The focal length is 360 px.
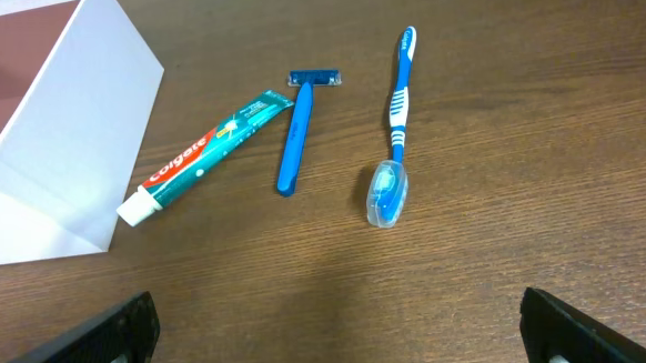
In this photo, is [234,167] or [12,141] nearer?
[12,141]

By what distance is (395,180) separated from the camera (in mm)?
208

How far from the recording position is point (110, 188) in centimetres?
25.7

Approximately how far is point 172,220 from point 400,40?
0.765ft

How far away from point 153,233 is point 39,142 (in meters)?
0.084

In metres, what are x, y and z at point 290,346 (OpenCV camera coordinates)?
(-0.017, 0.087, 0.190)

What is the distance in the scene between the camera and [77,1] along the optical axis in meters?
0.290

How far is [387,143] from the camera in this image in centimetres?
25.0

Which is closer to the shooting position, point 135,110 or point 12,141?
point 12,141

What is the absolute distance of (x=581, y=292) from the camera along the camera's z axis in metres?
0.176

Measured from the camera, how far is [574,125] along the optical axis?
22.8 cm

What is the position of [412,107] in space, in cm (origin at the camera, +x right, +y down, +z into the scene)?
(6.6, -5.5, 26.4)

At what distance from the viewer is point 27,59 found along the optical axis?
336 millimetres

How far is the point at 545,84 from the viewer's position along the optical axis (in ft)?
0.826

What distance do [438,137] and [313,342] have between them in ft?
0.501

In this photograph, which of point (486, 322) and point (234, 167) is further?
point (234, 167)

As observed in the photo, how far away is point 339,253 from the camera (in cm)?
21.3

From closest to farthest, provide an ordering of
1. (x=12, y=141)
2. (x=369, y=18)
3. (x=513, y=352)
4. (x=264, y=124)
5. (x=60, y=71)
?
(x=513, y=352)
(x=12, y=141)
(x=60, y=71)
(x=264, y=124)
(x=369, y=18)

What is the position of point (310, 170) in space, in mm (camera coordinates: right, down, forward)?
(-9, -8, 251)

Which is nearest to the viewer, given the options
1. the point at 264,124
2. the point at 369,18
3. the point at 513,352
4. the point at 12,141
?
the point at 513,352

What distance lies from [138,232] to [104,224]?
0.023 m

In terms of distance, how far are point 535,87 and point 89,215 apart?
0.318m

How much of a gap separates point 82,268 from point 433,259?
0.227 meters
